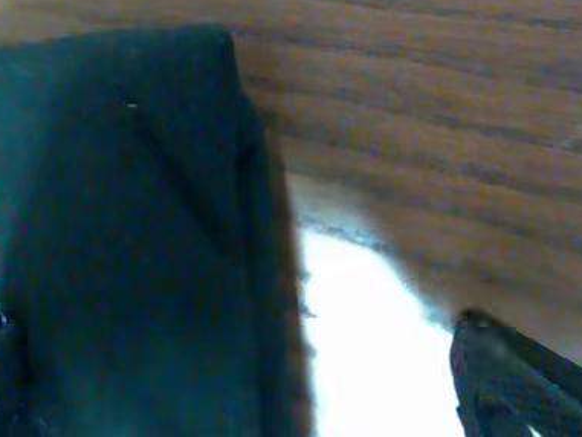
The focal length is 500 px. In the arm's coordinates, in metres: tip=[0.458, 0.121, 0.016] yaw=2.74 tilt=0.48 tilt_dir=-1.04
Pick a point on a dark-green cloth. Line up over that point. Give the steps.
Dark-green cloth: at (67, 152)
Going straight down, the gripper lands at: (222, 338)
Offset right in the image ≈ -0.027 m
Offset up in the image ≈ 0.035 m
Image right, in the arm's axes = (cos(yaw), sin(yaw)) = (cos(2.74), sin(2.74)) = (-0.920, 0.391)
Image up, in the arm's axes = (-sin(yaw), cos(yaw)) = (-0.391, -0.920)
Move = offset right * image right + offset up * image up = -0.027 * (-0.920, 0.391) + 0.035 * (-0.391, -0.920) = (0.011, -0.043) m
Goal = tip + move = (0.458, 0.121) + (0.011, -0.043) = (0.469, 0.078) m
Length of the move = sqrt(0.011^2 + (-0.043)^2) = 0.044 m
Lined up before the move (within 0.02 m)? 0.044 >= 0.02, so no
